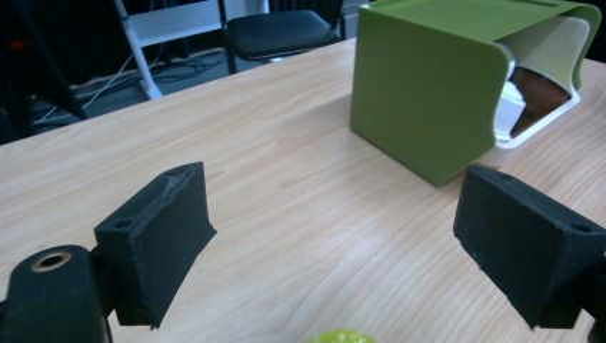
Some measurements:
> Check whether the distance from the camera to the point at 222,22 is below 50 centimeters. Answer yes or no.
no
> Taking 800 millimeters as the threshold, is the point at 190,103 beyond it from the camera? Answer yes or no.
no
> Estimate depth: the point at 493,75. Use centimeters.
~20.0 centimeters
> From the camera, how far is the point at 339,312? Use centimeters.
~19.9 centimeters
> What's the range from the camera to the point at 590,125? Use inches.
~13.5 inches
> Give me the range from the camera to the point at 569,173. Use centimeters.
~28.6 centimeters
